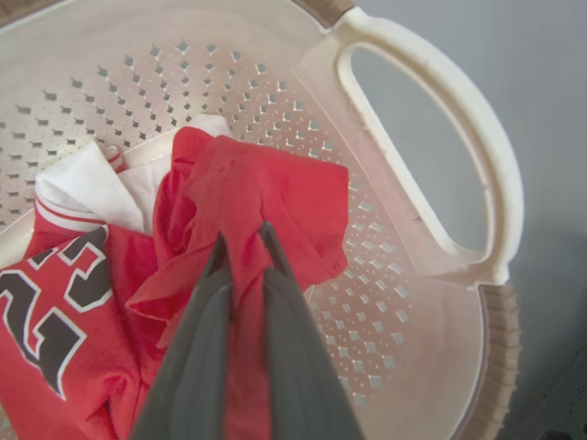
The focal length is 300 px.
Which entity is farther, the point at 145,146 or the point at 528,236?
the point at 528,236

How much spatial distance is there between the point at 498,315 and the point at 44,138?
9.25 inches

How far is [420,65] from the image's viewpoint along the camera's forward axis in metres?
0.11

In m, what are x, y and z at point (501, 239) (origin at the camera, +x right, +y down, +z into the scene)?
(0.081, 0.008, 0.128)

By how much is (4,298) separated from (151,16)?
15.2 cm

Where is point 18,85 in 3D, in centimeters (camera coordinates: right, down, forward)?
(-11.0, -5.4, 10.4)

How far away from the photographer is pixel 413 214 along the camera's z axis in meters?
0.16

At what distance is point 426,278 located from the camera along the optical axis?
6.70 inches

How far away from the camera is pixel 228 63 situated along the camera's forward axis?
0.517 ft

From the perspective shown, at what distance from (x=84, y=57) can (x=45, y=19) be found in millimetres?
23

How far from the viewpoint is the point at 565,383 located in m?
0.36

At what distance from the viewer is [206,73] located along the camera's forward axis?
161 mm

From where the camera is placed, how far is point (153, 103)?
168 mm

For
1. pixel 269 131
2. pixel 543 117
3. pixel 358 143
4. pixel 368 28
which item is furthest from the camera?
pixel 543 117

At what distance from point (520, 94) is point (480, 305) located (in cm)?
29.7

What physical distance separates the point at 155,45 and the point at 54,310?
136 mm

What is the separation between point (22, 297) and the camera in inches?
5.23

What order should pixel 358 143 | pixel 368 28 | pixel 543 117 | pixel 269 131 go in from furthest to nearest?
pixel 543 117, pixel 269 131, pixel 358 143, pixel 368 28

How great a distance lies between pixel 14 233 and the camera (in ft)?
0.63

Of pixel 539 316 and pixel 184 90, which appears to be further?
pixel 539 316

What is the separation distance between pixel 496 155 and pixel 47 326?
8.08 inches

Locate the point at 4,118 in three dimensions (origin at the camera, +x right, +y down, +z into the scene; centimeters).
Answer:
(-12.6, -4.5, 11.3)

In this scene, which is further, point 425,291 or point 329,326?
point 329,326
